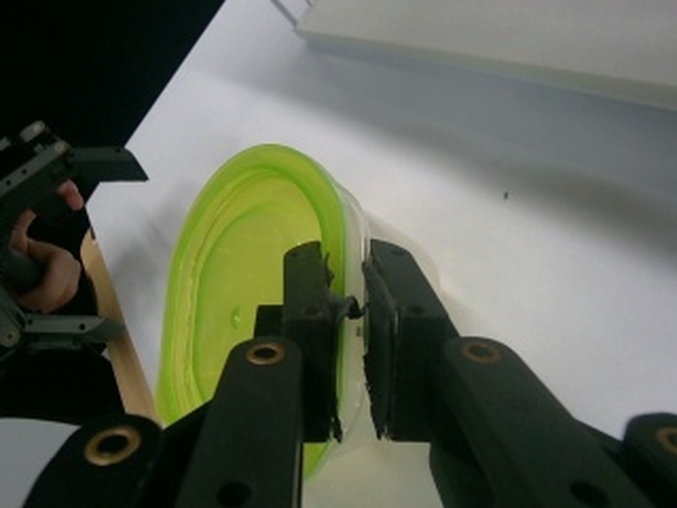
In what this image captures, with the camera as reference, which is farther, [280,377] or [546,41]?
[546,41]

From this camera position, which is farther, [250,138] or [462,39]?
[250,138]

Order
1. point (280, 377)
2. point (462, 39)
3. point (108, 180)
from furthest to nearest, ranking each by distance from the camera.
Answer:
1. point (108, 180)
2. point (462, 39)
3. point (280, 377)

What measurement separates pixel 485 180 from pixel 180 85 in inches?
13.60

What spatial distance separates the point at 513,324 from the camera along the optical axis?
0.160 meters

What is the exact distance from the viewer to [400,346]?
0.252ft

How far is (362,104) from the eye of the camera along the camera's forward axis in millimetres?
253

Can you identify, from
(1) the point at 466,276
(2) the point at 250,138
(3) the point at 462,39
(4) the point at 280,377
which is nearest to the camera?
(4) the point at 280,377

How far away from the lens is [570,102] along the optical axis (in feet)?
0.589

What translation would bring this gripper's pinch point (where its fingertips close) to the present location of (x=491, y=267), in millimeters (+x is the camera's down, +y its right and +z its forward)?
(-1, 55, 60)

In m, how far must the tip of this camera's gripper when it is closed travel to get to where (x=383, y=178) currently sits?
0.120

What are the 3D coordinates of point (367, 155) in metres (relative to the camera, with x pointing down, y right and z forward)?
(-0.050, 0.014, 0.235)

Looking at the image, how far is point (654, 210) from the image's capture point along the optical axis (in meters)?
0.149

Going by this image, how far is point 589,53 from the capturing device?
16.5 centimetres

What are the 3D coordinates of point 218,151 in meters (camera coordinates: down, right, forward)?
(-0.075, -0.088, 0.331)

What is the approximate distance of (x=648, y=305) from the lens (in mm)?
140

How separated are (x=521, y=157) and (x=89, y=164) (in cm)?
21.9

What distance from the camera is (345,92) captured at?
0.267m

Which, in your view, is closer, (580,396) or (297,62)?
(580,396)

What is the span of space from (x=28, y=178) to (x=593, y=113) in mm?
269

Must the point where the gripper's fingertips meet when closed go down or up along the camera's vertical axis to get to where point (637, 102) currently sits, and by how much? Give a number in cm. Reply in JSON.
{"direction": "up", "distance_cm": 5.7}

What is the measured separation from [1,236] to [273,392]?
10.10 inches

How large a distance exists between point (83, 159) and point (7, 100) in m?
0.934

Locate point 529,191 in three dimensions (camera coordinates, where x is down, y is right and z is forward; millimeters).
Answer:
(-23, 70, 175)

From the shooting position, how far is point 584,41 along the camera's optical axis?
16.8 cm

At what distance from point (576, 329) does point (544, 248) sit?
30 millimetres

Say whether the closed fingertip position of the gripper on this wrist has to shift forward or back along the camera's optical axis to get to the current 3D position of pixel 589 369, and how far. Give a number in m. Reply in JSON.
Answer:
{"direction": "forward", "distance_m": 0.030}
